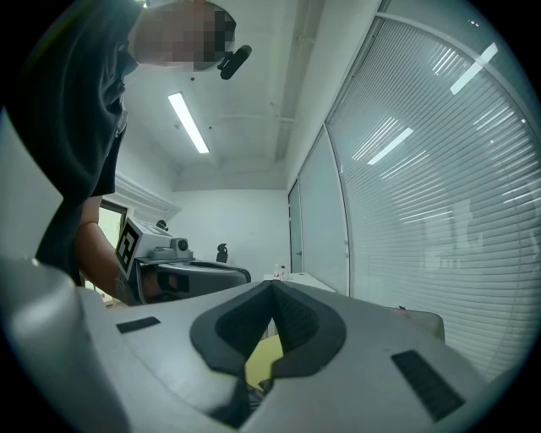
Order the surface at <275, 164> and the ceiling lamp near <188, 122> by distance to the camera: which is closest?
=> The ceiling lamp near <188, 122>
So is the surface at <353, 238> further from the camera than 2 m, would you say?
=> Nope
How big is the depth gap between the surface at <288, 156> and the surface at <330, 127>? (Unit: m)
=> Roughly 1.83 m
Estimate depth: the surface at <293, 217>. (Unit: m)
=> Roughly 2.56 m
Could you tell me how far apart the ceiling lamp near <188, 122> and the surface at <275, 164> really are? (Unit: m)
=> Roughly 2.33 m
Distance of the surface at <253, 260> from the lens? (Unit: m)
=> Roughly 2.74 m
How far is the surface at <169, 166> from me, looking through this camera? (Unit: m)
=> Roughly 2.81 m
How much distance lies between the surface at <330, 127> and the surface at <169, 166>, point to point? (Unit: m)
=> Roughly 3.76 m
